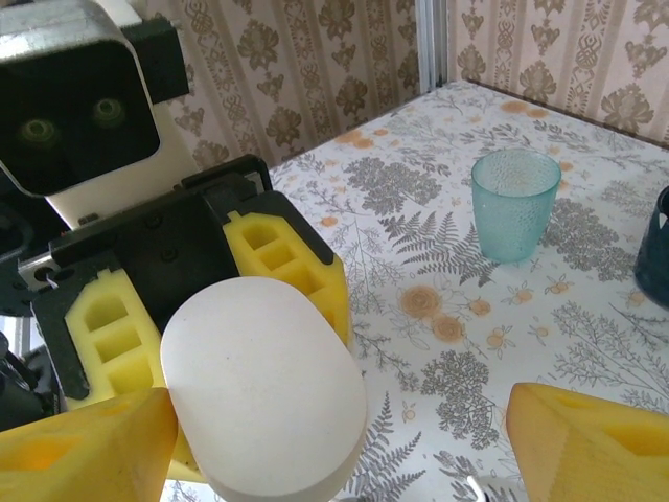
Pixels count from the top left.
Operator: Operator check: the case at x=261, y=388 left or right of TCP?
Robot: Left
